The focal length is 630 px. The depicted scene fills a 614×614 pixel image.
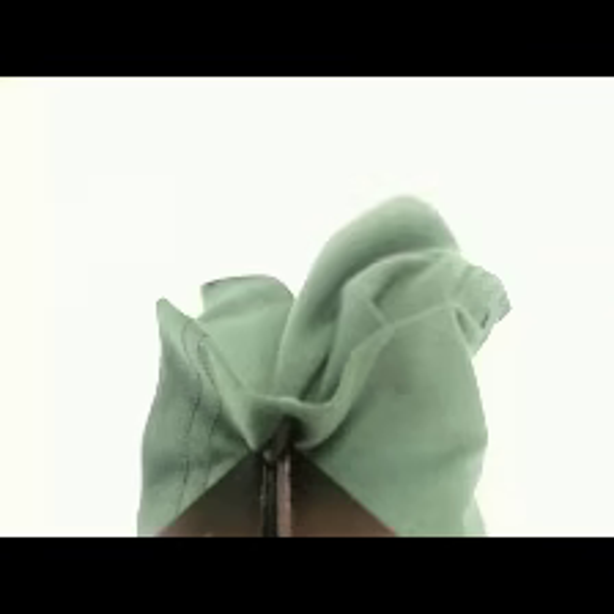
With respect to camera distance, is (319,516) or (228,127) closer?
(319,516)

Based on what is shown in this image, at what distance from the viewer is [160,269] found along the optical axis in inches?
16.45

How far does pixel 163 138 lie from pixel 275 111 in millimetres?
79

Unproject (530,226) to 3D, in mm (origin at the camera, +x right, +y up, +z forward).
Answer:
(163, 71, 389)

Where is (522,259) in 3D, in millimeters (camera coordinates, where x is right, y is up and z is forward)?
(158, 51, 388)

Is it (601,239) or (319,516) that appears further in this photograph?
(601,239)

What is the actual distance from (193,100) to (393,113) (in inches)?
5.32

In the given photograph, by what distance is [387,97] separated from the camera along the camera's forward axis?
0.409 meters

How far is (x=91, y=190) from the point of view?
1.424ft

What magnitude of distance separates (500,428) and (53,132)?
0.360 metres

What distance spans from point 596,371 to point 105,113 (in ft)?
1.190

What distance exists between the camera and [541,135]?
39.2 centimetres

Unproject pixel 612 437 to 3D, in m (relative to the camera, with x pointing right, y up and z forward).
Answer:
(0.206, -0.057, 0.375)

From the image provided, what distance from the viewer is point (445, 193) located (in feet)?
1.305

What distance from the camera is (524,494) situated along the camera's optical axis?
382mm

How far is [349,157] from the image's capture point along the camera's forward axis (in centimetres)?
40.9

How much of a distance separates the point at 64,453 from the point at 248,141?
9.81 inches

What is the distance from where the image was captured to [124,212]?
1.375ft

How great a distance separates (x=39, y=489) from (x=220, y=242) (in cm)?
21.5

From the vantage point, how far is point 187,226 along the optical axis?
41.4 centimetres
